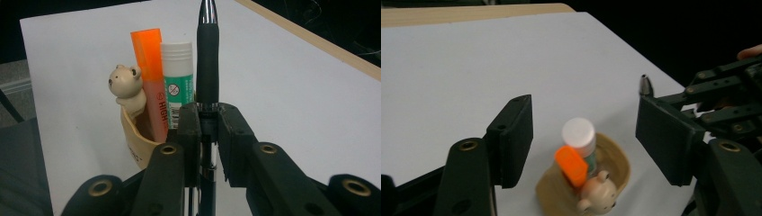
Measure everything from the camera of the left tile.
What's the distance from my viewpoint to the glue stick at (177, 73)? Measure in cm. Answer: Somewhere near 15.3 cm.
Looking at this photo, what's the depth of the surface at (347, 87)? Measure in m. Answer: I'd estimate 0.320 m.
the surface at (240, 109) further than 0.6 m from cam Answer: No.
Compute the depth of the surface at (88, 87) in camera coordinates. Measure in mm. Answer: That's 278 mm.
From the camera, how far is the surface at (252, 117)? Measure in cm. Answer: 26.2 cm from the camera.
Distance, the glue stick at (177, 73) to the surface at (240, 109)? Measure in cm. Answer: Close to 14.4 cm.
